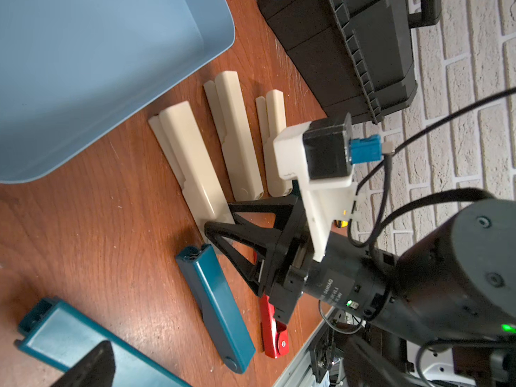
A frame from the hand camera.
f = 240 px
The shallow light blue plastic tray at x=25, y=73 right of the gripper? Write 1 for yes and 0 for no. 0
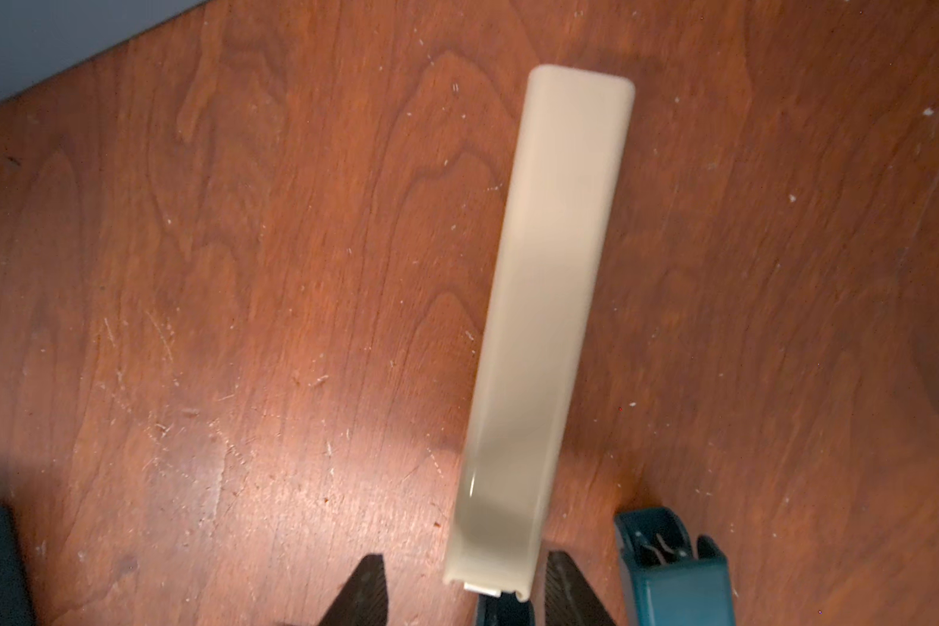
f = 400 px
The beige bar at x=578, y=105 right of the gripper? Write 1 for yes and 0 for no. 1
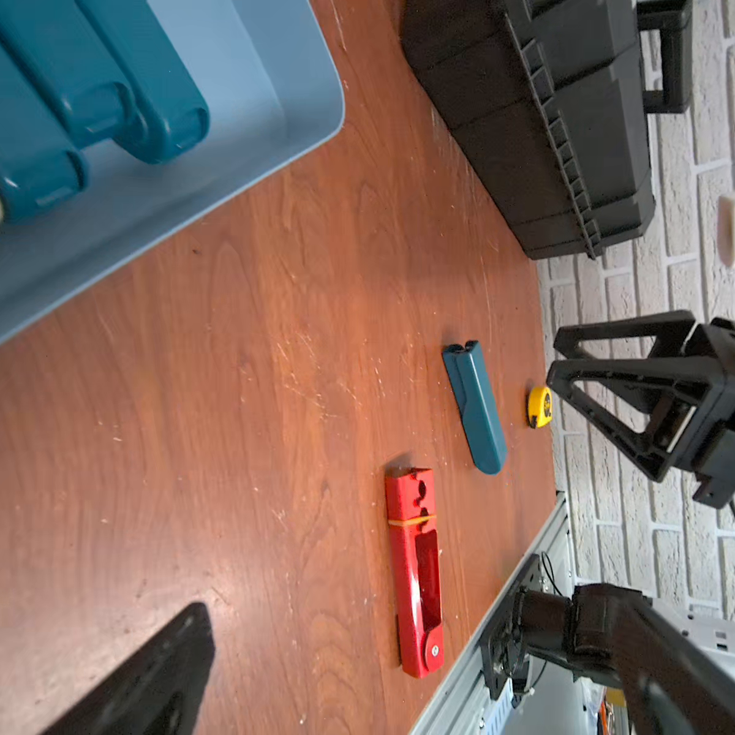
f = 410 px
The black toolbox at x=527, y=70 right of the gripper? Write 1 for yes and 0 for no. 1
